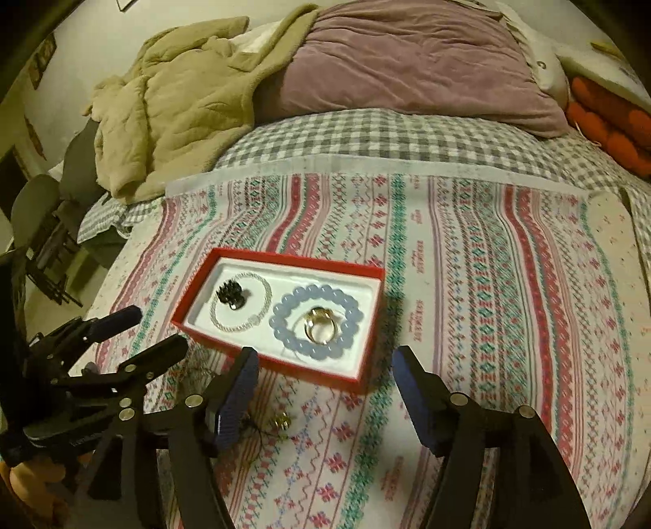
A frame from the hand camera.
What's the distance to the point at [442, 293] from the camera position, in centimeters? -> 22.5 centimeters
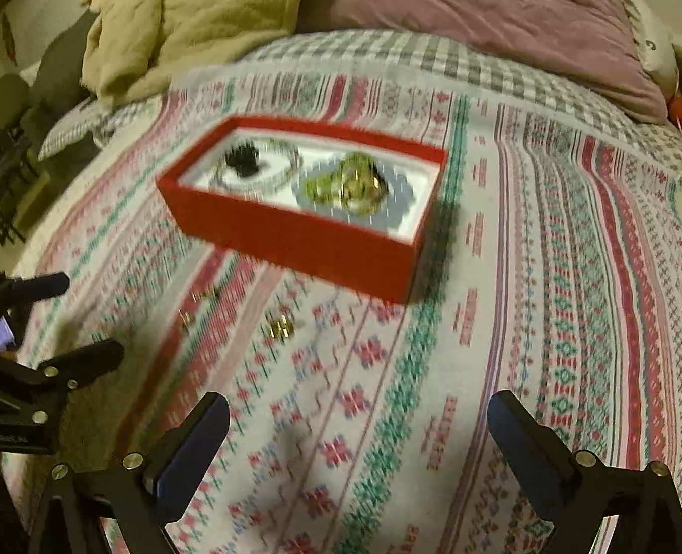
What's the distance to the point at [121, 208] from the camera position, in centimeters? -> 25.8 centimeters
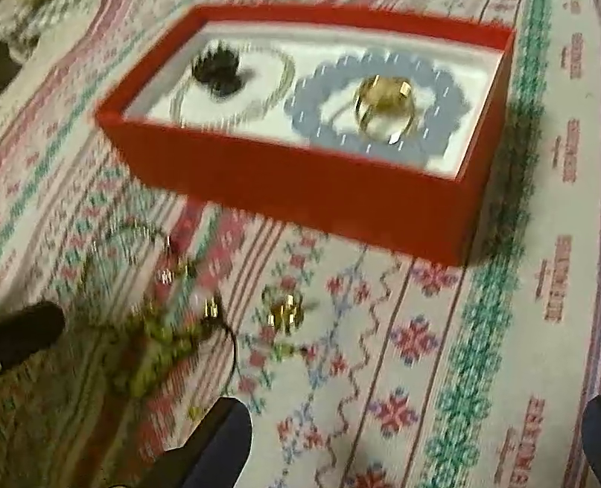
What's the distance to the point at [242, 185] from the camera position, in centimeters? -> 19.5 centimeters
